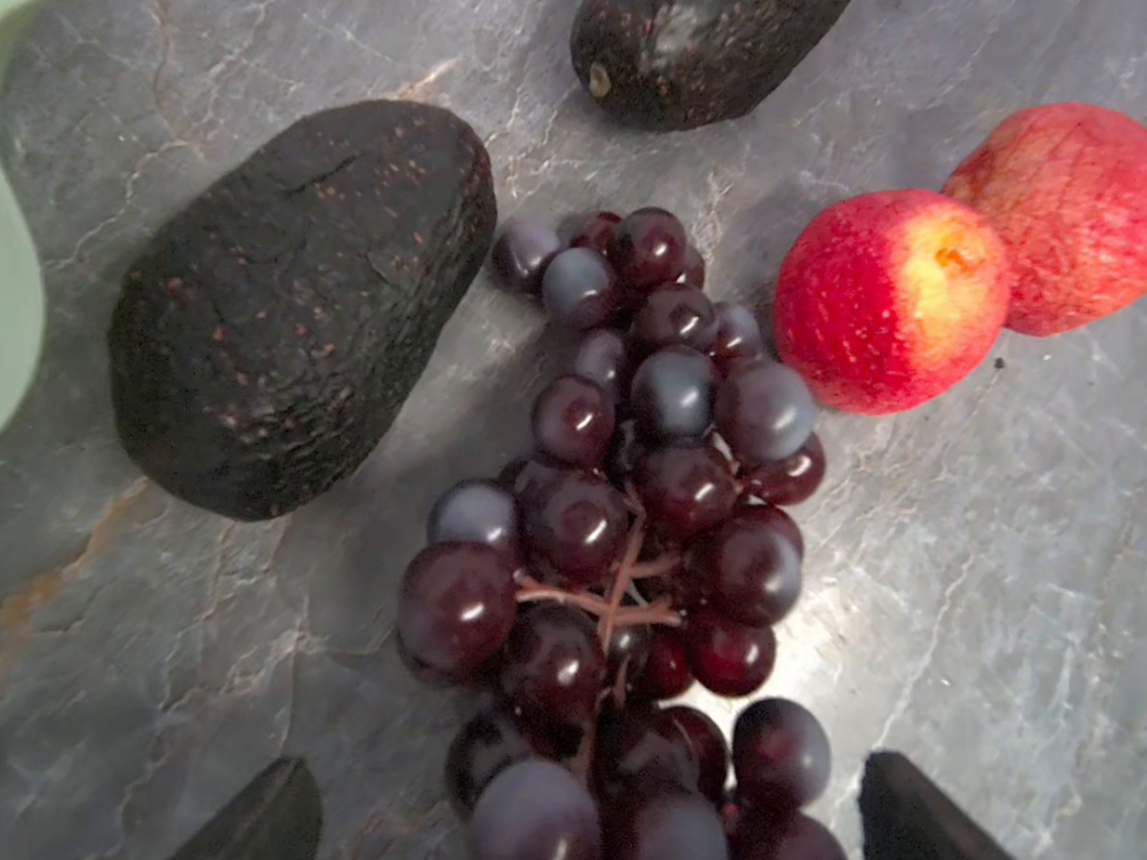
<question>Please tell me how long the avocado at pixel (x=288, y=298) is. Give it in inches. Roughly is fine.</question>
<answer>3 in</answer>
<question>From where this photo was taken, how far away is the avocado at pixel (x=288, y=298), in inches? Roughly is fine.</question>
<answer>4 in</answer>
